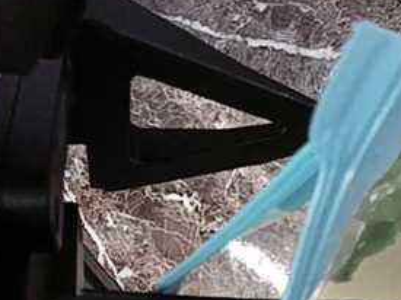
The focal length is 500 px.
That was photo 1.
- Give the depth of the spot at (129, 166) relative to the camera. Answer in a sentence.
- The z-distance from the camera to the spot at (129, 166) is 6.0 in.
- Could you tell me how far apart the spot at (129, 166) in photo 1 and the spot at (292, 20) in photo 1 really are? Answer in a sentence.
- The straight-line distance between the spot at (129, 166) in photo 1 and the spot at (292, 20) in photo 1 is 7.3 in.
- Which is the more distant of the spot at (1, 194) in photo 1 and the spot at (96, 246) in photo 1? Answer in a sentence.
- Ranking the spot at (1, 194) in photo 1 and the spot at (96, 246) in photo 1 by depth, the farther comes out as the spot at (96, 246) in photo 1.
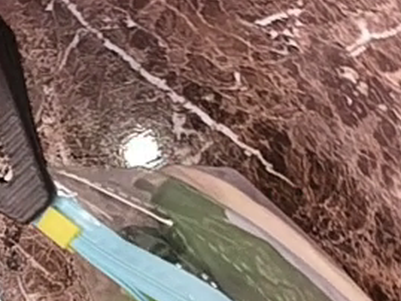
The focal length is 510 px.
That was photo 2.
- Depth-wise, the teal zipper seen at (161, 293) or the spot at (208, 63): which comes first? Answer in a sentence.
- Of the two, the teal zipper seen at (161, 293) and the spot at (208, 63), the one nearest the camera is the teal zipper seen at (161, 293).
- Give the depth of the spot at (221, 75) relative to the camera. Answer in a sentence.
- The range from the camera to the spot at (221, 75) is 14.2 in.
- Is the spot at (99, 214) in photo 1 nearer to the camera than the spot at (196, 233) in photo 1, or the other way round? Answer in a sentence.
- The spot at (196, 233) in photo 1 and the spot at (99, 214) in photo 1 differ in depth, and the closer of them is the spot at (196, 233) in photo 1.
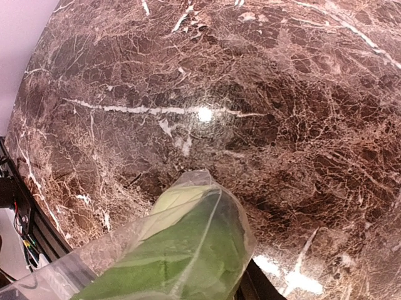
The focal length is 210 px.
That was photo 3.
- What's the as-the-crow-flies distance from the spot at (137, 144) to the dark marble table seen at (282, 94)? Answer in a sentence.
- A straight line from the spot at (137, 144) to the dark marble table seen at (282, 94) would be 5.5 in long.
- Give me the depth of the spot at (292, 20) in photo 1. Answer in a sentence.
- Looking through the camera, the spot at (292, 20) in photo 1 is about 11.7 in away.
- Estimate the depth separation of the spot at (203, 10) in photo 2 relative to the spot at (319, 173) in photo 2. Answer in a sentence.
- Along the optical axis, the spot at (203, 10) in photo 2 is offset behind the spot at (319, 173) in photo 2 by 2.3 in.
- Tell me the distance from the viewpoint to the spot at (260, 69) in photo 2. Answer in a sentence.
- The spot at (260, 69) in photo 2 is at a depth of 14.3 in.
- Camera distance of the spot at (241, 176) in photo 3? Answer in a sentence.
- The camera depth at the spot at (241, 176) in photo 3 is 6.4 in.
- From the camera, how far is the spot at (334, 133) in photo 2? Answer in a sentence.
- Relative to the camera, the spot at (334, 133) in photo 2 sits at a depth of 13.5 in.
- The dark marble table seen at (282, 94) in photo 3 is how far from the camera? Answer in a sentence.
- The camera depth at the dark marble table seen at (282, 94) in photo 3 is 6.1 in.
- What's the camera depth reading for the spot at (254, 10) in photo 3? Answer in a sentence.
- The distance from the camera to the spot at (254, 10) in photo 3 is 6.6 in.
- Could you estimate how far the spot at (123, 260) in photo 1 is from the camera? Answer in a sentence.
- The spot at (123, 260) in photo 1 appears at a camera distance of 13.8 in.
